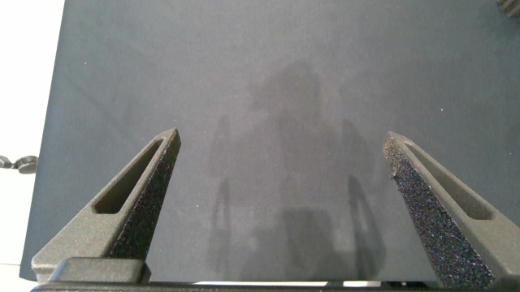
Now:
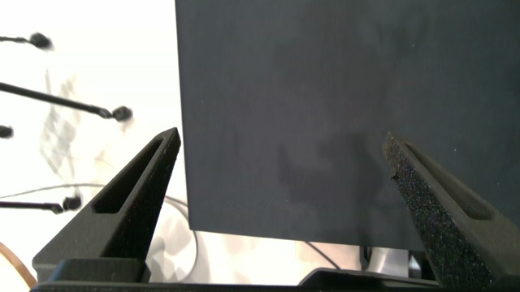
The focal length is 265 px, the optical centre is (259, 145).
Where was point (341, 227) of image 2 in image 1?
[288, 250]
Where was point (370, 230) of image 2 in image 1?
[335, 251]
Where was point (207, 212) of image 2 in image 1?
hidden
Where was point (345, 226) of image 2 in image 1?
[295, 248]
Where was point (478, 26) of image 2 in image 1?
out of view
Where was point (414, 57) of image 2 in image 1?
[369, 0]
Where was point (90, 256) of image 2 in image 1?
on the gripper
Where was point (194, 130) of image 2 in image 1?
[62, 107]
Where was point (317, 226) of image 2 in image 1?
[247, 252]
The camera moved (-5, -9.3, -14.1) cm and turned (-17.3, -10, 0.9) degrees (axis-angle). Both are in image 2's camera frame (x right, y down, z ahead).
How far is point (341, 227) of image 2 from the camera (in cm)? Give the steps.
Same point in image 1: (288, 250)
Lens distortion: small
Without the rotation = (288, 250) rotated by (17.3, 10, -0.9) degrees = (334, 166)
Shift in y = 166 - 227 = -61 px
Pixels from centre = 166 - 145 = 21 px
Depth = (focal length * move down - pixels from centre * move ahead) / shift = (265 * (-9.3) - 21 * (-14.1)) / (-61) = (-2464.5 - (-296.1)) / (-61) = -2168.4 / (-61) = 35.5 cm
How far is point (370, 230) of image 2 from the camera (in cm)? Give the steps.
Same point in image 1: (335, 251)
Lens distortion: small
Without the rotation = (335, 251) rotated by (17.3, 10, -0.9) degrees = (382, 168)
Shift in y = 168 - 230 = -62 px
Pixels from centre = 168 - 145 = 23 px
Depth = (focal length * move down - pixels from centre * move ahead) / shift = (265 * (-9.3) - 23 * (-14.1)) / (-62) = (-2464.5 - (-324.3)) / (-62) = -2140.2 / (-62) = 34.5 cm
